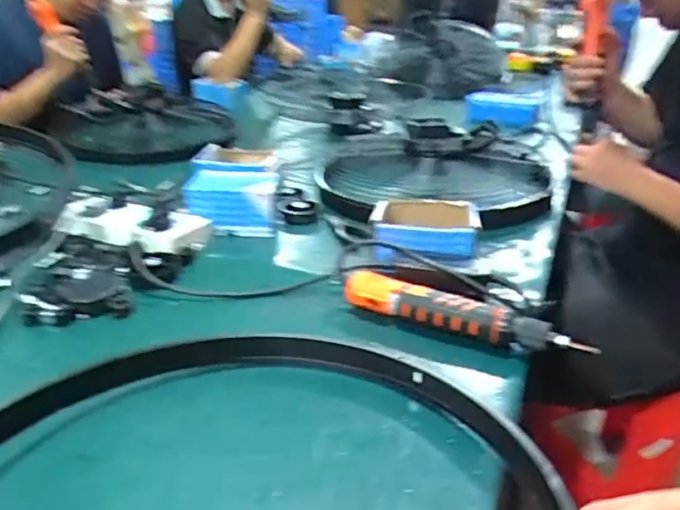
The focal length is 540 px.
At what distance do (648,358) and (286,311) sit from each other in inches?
23.84

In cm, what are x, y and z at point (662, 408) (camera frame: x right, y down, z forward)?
(57.6, 27.5, 97.2)

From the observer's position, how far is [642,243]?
966 mm

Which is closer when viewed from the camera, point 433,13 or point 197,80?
point 197,80

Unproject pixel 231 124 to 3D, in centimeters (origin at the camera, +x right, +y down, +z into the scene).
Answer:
(-28.6, -34.2, 143.7)

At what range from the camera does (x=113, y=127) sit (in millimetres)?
1302

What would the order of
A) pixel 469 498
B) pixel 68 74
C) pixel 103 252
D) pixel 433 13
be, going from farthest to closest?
pixel 433 13 → pixel 68 74 → pixel 103 252 → pixel 469 498

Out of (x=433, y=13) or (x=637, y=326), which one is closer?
(x=637, y=326)

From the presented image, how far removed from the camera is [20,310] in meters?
0.639

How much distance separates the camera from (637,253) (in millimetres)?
957

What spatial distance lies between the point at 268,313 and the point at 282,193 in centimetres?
38.7

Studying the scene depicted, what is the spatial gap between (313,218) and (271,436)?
19.09 inches

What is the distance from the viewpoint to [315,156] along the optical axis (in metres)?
1.202

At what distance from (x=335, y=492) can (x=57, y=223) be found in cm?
60.8

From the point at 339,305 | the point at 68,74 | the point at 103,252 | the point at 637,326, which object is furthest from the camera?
the point at 68,74

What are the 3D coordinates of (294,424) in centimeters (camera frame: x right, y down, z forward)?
(-4.1, 15.1, 47.8)

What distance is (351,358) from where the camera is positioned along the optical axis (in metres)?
0.539

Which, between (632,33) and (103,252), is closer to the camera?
(103,252)

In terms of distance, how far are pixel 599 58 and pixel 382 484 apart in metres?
0.794

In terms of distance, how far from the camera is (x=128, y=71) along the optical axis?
2613 mm

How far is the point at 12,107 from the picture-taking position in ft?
4.852

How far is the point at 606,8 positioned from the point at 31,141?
0.937 meters

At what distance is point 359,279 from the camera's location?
2.082 ft
